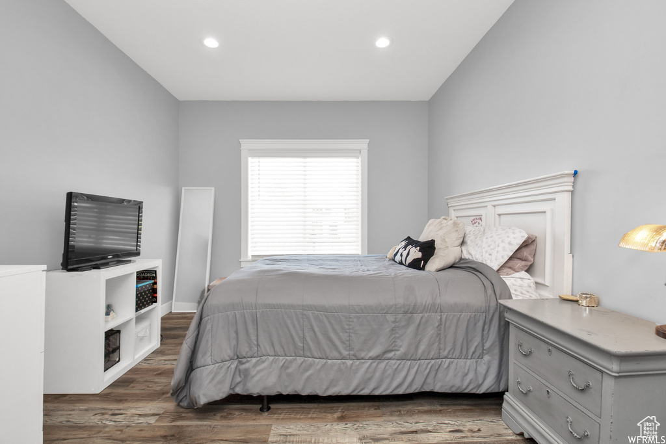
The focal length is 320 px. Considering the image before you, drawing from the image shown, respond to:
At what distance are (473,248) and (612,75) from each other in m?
1.18

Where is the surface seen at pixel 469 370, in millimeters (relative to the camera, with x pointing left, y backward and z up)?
(-748, -1775, -814)

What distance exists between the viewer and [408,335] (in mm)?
1775

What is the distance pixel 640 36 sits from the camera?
1394mm

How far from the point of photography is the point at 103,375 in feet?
6.83

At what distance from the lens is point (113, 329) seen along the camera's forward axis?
246 centimetres

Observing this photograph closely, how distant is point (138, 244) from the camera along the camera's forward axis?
276cm

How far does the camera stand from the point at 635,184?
1.42 metres

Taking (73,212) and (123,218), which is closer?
(73,212)

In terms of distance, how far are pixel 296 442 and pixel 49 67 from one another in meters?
2.78

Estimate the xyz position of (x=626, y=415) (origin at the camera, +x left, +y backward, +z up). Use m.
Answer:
(-0.99, -1.10, -0.65)

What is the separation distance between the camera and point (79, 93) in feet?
8.05

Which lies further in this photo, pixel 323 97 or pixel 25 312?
pixel 323 97

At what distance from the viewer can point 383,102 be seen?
4.18m

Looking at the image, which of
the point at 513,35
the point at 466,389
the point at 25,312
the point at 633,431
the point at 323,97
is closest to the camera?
the point at 633,431

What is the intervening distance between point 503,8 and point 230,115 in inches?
123

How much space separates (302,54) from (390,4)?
998 millimetres

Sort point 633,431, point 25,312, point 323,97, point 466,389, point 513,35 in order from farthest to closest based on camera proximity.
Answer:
1. point 323,97
2. point 513,35
3. point 466,389
4. point 25,312
5. point 633,431

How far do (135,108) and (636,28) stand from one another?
3.73m

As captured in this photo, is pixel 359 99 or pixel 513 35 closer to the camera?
pixel 513 35

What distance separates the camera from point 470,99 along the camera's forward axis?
302cm

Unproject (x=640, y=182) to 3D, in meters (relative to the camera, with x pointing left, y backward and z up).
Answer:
(-1.32, -1.39, 0.17)

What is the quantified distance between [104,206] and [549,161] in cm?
300
